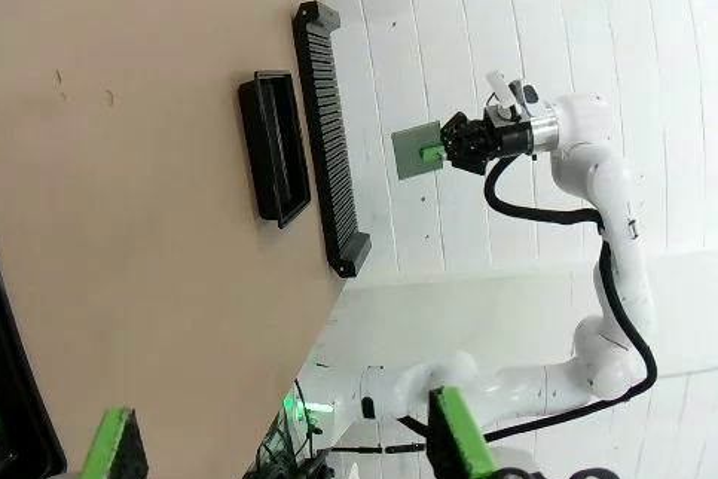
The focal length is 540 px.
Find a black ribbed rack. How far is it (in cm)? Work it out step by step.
Pixel: (317, 20)
Edges: (313, 1), (351, 275)
Apparent size = √((351 - 313)² + (275 - 1)²) = 277 px
Actual size ≈ 47.7 cm
Distance from the camera = focal length · actual size / apparent size = 540 · 47.7 / 277 = 93.0 cm
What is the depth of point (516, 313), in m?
2.02
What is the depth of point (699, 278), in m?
1.75
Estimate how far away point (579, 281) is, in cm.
192.0
